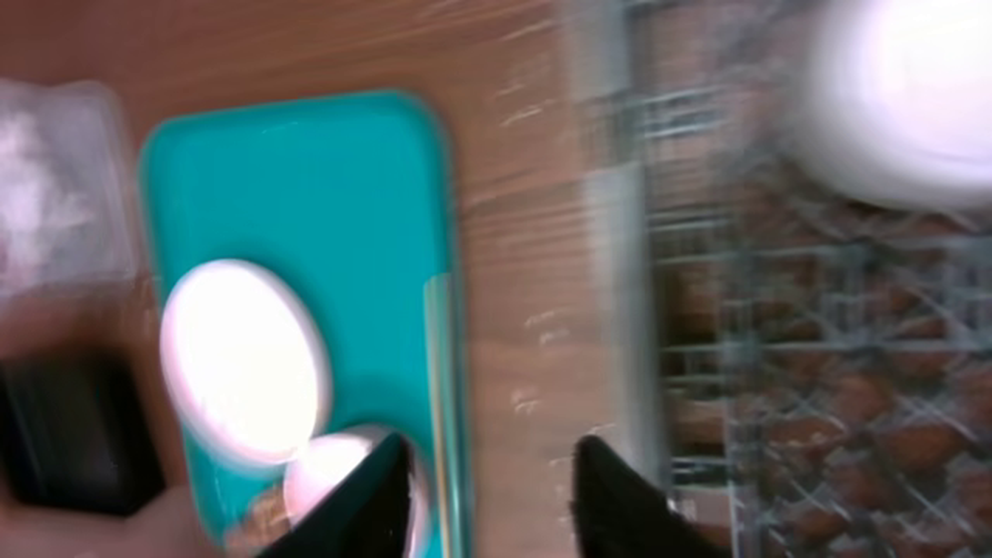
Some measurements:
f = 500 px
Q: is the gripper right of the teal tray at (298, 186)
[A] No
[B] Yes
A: B
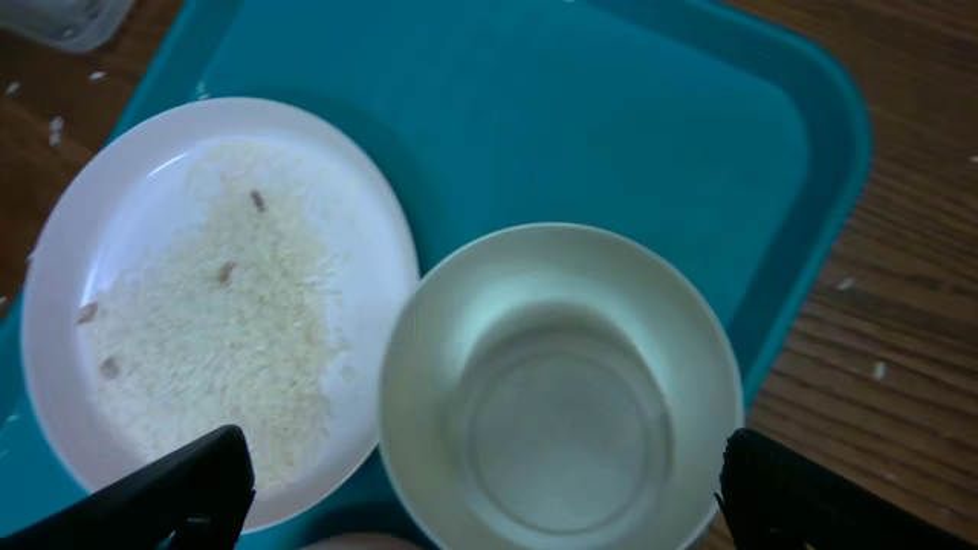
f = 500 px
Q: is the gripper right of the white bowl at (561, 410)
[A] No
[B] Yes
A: A
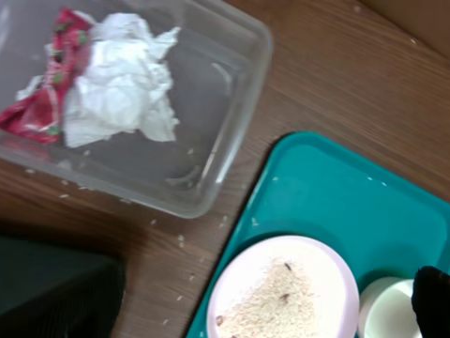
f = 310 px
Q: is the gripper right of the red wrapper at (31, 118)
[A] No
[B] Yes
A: B
